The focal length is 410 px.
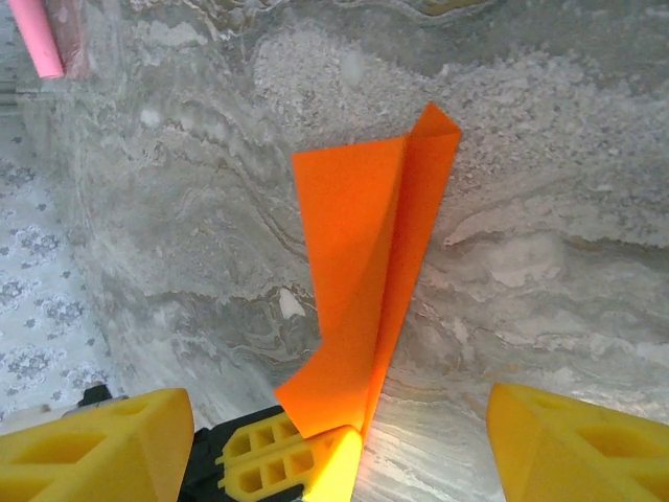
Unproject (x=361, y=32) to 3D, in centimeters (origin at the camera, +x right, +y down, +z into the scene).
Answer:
(0.9, -7.9, 14.7)

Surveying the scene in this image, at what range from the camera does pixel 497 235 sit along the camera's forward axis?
130 millimetres

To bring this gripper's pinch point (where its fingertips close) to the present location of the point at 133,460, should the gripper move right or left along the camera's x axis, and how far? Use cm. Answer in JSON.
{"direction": "left", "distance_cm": 3.6}

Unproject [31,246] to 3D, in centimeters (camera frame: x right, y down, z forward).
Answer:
(-47.7, -0.8, 63.3)

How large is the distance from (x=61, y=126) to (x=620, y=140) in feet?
1.834

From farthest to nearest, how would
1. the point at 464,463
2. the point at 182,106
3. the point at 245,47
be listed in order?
the point at 182,106
the point at 245,47
the point at 464,463

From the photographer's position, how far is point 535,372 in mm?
133

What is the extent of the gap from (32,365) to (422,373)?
0.656m

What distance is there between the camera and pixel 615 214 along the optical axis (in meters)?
0.106

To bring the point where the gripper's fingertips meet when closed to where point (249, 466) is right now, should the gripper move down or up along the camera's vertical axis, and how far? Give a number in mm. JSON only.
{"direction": "down", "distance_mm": 62}

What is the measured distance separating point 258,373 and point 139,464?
21.1cm

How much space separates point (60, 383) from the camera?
61.1cm

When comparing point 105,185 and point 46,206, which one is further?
point 46,206

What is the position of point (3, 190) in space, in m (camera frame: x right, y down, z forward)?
(-0.515, -0.094, 0.627)

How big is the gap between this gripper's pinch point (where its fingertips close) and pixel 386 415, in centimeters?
11.1

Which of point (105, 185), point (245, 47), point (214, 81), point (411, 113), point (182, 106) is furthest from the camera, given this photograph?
point (105, 185)

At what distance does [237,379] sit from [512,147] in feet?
0.842

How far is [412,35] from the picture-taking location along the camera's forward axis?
13.3 centimetres

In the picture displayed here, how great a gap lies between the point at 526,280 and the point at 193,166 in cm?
21.4

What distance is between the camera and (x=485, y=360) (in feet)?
0.478

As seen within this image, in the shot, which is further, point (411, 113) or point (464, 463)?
point (464, 463)

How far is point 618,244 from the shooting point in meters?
0.107

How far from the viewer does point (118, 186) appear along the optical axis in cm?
38.4

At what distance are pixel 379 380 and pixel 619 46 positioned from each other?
147 mm

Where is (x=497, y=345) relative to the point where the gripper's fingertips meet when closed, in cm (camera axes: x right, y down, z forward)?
(5.5, -0.3, 4.8)

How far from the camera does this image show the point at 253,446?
193 millimetres
